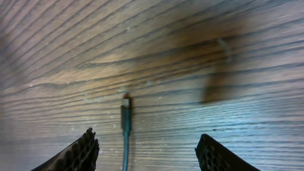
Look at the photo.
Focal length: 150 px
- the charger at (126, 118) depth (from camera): 0.14 m
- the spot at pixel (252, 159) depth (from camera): 0.12 m
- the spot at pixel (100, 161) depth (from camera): 0.18 m
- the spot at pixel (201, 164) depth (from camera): 0.09 m
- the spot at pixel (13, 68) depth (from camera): 0.17 m
